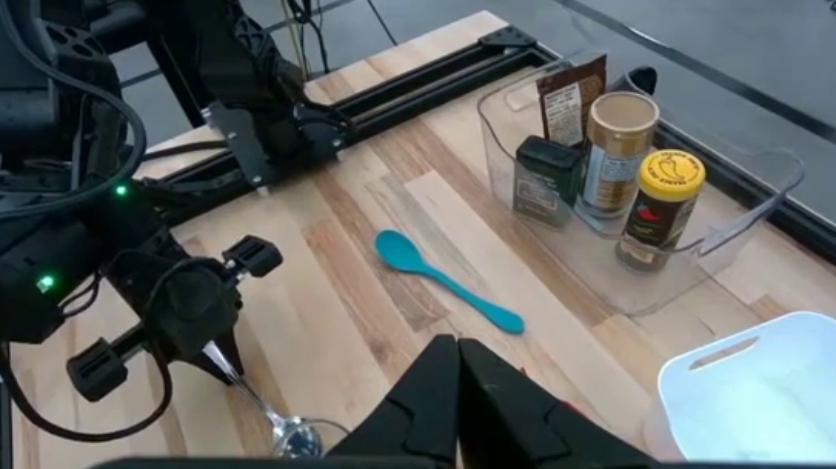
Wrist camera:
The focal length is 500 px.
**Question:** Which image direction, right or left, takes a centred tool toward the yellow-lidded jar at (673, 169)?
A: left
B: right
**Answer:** B: right

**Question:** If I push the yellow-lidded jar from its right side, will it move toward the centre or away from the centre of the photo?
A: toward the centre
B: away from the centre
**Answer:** A: toward the centre

